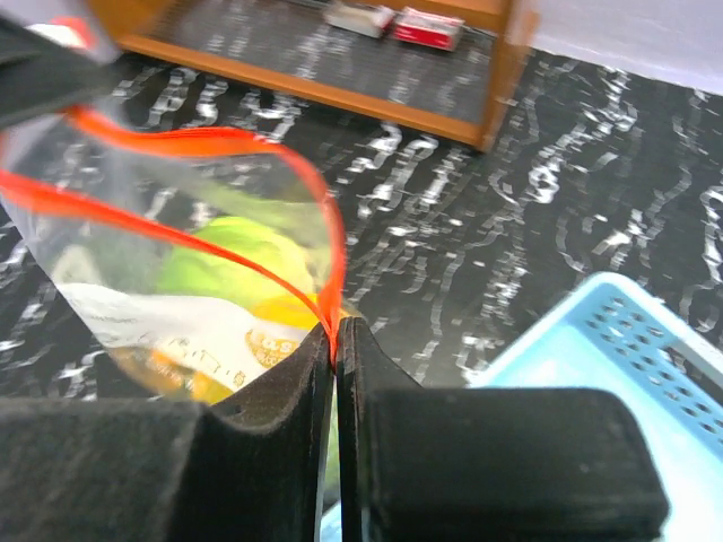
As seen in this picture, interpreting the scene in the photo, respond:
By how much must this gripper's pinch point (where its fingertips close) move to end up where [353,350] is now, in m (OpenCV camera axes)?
(0.006, 0.001, -0.043)

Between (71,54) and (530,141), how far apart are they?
407 millimetres

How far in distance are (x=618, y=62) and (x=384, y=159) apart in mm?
288

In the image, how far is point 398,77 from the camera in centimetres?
51.6

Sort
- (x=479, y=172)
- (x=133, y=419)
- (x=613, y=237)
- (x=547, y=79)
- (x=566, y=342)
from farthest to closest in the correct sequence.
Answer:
(x=547, y=79) > (x=479, y=172) > (x=613, y=237) > (x=566, y=342) > (x=133, y=419)

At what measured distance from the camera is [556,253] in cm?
40.9

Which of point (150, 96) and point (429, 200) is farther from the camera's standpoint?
point (150, 96)

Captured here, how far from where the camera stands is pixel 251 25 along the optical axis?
58.0 cm

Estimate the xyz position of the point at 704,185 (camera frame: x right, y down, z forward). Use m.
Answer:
(0.328, -0.086, 0.422)

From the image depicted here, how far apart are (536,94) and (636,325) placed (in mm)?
294

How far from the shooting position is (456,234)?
0.43 metres

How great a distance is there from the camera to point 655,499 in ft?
0.10

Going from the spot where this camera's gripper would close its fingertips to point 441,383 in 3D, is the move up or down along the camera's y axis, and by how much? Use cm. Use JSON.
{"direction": "down", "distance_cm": 7.4}

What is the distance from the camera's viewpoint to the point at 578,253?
0.41m

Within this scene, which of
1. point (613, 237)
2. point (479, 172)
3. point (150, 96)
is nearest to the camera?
point (613, 237)

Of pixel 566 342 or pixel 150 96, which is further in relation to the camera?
pixel 150 96

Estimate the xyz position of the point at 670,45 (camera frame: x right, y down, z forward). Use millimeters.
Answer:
(327, -243, 466)

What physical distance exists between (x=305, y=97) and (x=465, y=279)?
271mm

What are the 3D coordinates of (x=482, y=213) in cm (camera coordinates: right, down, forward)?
(11.8, -6.0, 43.3)

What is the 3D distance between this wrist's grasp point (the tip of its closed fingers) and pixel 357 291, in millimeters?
264

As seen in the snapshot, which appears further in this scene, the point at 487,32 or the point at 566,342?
the point at 487,32

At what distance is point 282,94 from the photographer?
1.723 feet

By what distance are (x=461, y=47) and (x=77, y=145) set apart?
47.2 centimetres

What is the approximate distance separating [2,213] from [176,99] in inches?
9.21

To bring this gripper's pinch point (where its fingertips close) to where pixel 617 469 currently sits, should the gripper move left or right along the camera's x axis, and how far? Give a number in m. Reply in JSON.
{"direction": "right", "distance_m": 0.026}

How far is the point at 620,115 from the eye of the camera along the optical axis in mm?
465

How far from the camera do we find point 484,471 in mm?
31
